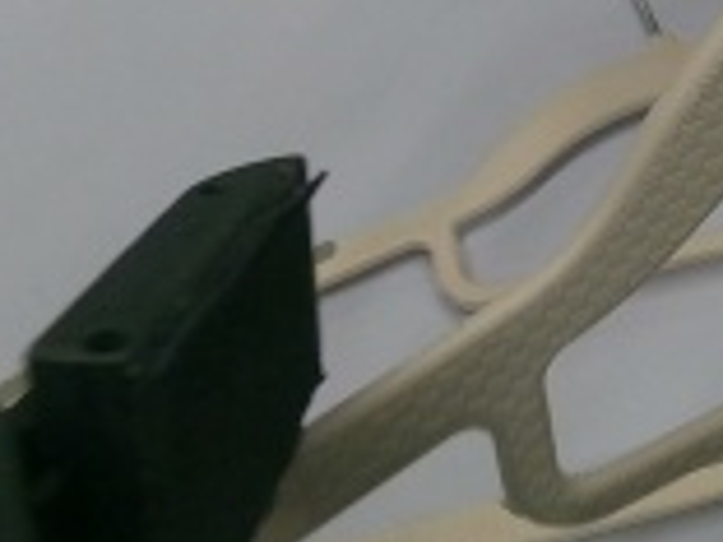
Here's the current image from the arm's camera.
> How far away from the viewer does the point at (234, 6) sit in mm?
316 millimeters
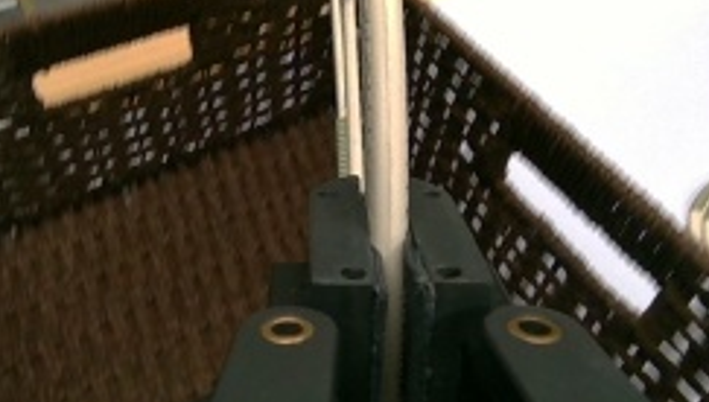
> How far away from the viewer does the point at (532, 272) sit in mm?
285 millimeters
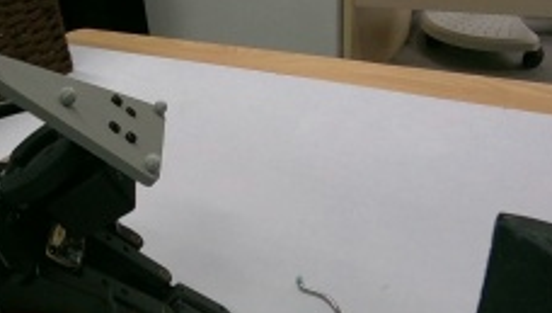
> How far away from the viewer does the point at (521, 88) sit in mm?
515 millimeters
